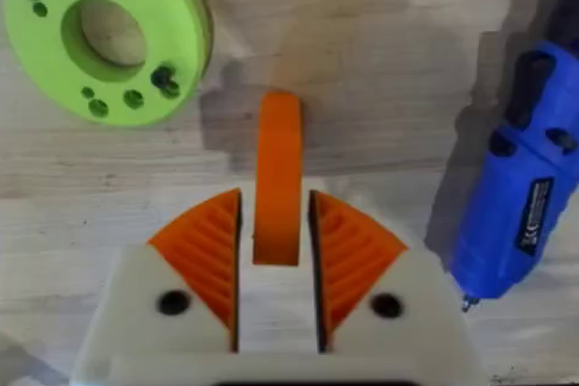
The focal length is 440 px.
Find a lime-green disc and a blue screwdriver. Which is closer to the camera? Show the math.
Lime-green disc: pixel (119, 95), depth: about 21.0 cm
Blue screwdriver: pixel (577, 74), depth: about 18.4 cm
Depths: 18.4 < 21.0
Answer: blue screwdriver
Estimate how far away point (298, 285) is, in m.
0.318
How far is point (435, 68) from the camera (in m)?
0.220
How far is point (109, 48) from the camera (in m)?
0.215
